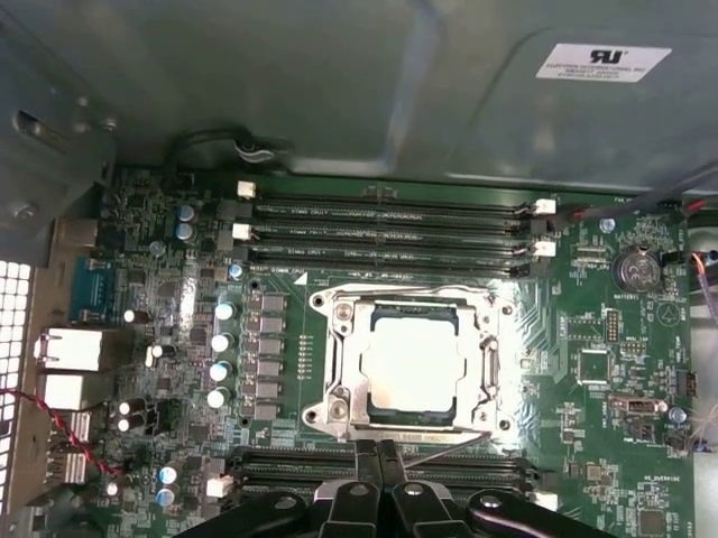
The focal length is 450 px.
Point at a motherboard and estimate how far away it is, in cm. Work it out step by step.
Position in the image: (277, 319)
Edges: (45, 353), (689, 353)
Apparent span = 689 − 45 = 644 px
Real span ≈ 30.3 cm
Depth = focal length × real span ÷ apparent span = 450 × 30.3 ÷ 644 = 21.2 cm
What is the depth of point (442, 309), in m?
0.22
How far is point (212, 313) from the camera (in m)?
0.22
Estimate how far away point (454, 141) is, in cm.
18.3
